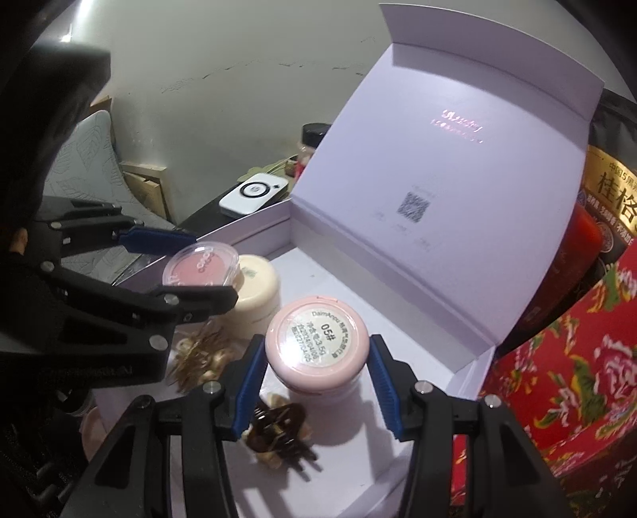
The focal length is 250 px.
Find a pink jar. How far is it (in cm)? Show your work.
Location: (317, 340)
Endpoints: (265, 345), (368, 345)
Size in pixels = 368 - 265 = 103 px
Physical size ~ 4.7 cm
Distance = focal length * physical size / size in pixels = 250 * 4.7 / 103 = 11.4 cm
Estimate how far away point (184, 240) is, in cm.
15.3
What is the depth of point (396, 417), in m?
0.07
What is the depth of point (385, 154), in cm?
17.7
